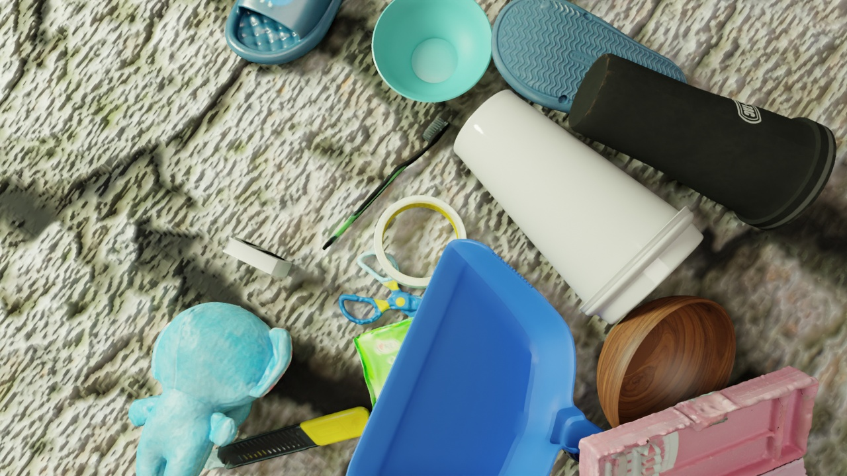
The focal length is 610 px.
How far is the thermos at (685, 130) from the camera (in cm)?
55.0
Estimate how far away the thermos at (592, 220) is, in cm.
57.1
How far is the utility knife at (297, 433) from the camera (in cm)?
61.5
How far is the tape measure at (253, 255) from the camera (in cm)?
61.3
